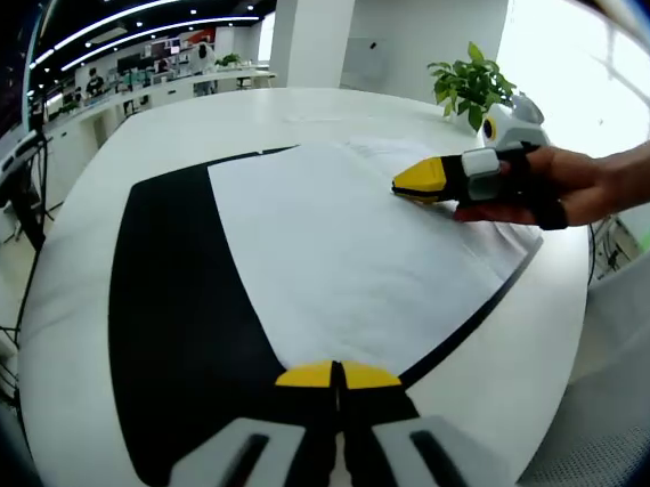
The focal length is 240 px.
Give me the depth of point (405, 49). (Unit: millimetres) Digits only.
2110
Determine whether point (441, 131) is located at a distance greater than 1000 mm from the camera.
no
How far apart, point to point, are point (441, 131) and point (444, 115)? (Unit: millimetres) Digits only.
461
what depth is point (444, 115) at
(Unit: millimetres) Digits only.
918
What's the distance between point (519, 335) and point (318, 378)? (Unit: millimetres) Digits only.
169
closer to camera: point (519, 335) or point (151, 228)?
point (519, 335)
I want to know how far point (286, 58) is from point (405, 49). (Unit: millimetres) Digits only.
1436
